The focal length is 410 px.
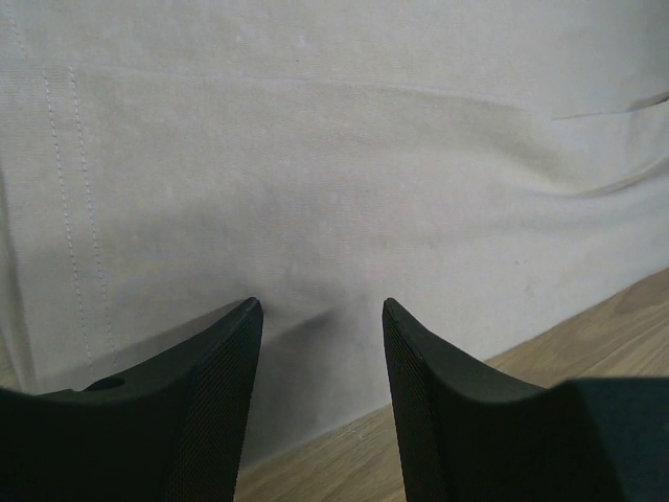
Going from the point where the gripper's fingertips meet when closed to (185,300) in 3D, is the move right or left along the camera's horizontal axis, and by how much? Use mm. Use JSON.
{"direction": "left", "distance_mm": 47}

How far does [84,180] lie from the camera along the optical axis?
13.1 cm

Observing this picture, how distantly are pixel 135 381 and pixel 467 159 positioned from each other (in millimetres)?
177

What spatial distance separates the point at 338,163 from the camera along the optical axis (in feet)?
0.562

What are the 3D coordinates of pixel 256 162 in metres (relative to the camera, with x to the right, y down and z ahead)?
(-0.031, -0.036, 0.156)

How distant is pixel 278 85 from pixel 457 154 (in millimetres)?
92

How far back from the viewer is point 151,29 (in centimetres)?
14.2

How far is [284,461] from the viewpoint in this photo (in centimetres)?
15.8

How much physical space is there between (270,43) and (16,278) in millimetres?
121

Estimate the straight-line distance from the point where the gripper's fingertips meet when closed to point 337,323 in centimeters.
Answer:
2.3

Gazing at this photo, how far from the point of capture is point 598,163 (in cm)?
24.7

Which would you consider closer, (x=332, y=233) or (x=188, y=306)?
(x=188, y=306)

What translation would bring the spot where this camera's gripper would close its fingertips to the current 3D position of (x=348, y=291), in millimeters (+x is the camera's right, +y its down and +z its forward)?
(11, -4, 23)

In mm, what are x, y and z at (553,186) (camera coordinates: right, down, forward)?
(122, -39, 229)

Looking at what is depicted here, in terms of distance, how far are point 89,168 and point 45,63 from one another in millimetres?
35

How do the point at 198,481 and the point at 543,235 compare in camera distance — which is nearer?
the point at 198,481

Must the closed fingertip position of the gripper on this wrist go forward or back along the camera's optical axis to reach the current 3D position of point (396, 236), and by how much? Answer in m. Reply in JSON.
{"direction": "forward", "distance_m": 0.034}

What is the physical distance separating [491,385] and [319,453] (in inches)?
4.47

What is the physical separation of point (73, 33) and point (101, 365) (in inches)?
4.26

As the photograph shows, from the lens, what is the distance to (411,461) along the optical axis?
0.090m

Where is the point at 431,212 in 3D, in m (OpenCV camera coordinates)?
(0.044, -0.020, 0.191)

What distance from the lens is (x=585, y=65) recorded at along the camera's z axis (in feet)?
0.802

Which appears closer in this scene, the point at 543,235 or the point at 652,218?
the point at 543,235

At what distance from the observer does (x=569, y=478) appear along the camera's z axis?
3.5 cm

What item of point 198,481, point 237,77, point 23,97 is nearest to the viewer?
point 198,481

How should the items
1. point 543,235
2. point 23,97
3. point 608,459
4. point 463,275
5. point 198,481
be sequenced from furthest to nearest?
point 543,235 → point 463,275 → point 23,97 → point 198,481 → point 608,459

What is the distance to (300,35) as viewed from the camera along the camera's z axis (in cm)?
16.6
